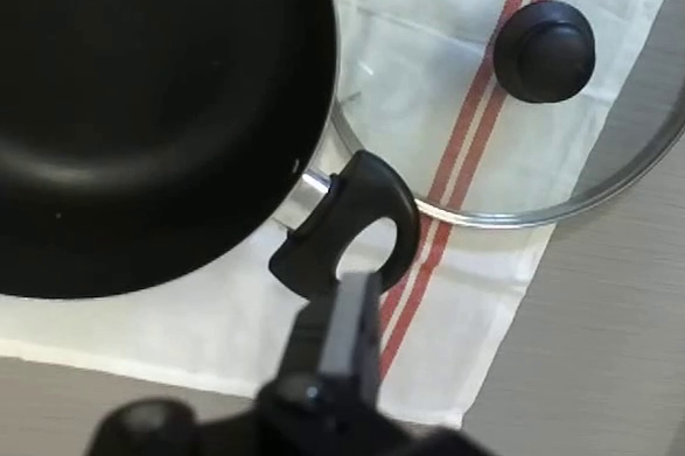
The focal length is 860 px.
- Can you confirm whether the rounded black knob is wider than 8.9 cm?
- No.
- Considering only horizontal position, should the rounded black knob be moved right or left to be centred in the frame?
- Left.
